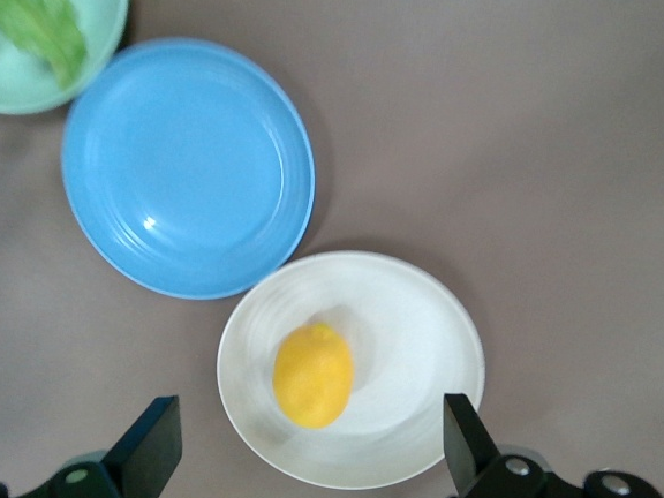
Q: Which of the spot at (235, 4) and the spot at (170, 314) is at the greater distance from the camera?
A: the spot at (170, 314)
Q: I need to know if the spot at (285, 477) is closer than 91 cm to the camera. (yes/no)
A: yes
Q: When you look at this photo, can you tell me which of the two, the spot at (410, 108) or the spot at (130, 497), is positioned farther away from the camera that took it?
A: the spot at (410, 108)
Q: What distance is there between the spot at (235, 4) and the spot at (285, 477)?
A: 43.0 cm
Q: From where this photo was taken, how far away is the spot at (463, 84)?
A: 33.6 cm
